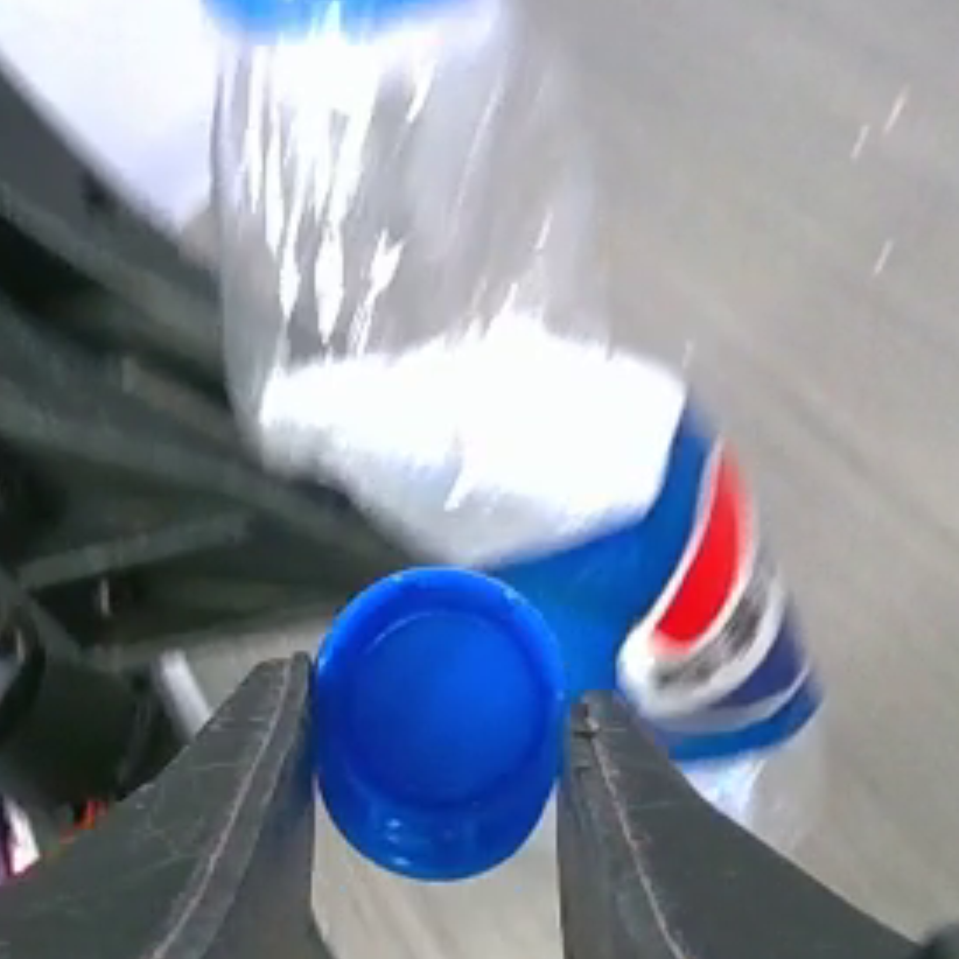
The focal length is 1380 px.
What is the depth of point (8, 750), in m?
0.448
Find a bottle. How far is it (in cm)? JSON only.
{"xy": [425, 358], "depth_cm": 14.9}
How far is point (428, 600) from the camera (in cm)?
14.3
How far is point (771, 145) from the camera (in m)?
0.509
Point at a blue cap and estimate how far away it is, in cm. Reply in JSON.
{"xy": [439, 698], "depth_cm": 14.3}
